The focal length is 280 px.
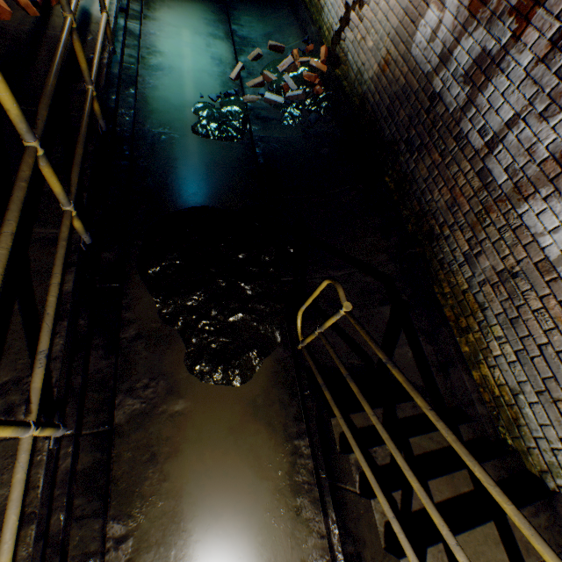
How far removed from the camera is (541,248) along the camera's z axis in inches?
81.6

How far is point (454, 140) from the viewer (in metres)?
2.71

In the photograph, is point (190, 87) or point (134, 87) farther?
point (190, 87)

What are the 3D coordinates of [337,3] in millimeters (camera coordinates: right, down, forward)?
(926, -4544, 4594)

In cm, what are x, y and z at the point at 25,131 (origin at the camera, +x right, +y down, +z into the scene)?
(-118, -69, 130)

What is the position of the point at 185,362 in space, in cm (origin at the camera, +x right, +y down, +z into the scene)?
(-91, 78, 269)

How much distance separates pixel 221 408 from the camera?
8.52 feet

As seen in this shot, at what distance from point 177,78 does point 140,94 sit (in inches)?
31.0

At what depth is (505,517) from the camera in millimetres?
1850

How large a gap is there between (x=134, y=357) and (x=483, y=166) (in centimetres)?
356

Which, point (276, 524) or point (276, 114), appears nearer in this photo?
point (276, 524)

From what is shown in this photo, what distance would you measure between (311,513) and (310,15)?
7.87 metres

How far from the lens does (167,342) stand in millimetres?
2740

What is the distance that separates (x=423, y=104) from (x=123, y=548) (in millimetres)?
4782

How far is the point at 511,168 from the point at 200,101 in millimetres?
4389

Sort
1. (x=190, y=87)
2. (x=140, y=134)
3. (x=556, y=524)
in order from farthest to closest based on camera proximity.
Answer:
1. (x=190, y=87)
2. (x=140, y=134)
3. (x=556, y=524)

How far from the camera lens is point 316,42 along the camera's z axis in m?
5.13

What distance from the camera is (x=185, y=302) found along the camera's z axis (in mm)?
2887

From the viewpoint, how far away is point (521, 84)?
214 centimetres

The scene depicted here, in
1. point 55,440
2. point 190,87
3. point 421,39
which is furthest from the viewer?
point 190,87

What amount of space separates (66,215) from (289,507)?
2.79m

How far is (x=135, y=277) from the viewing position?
2.95 m
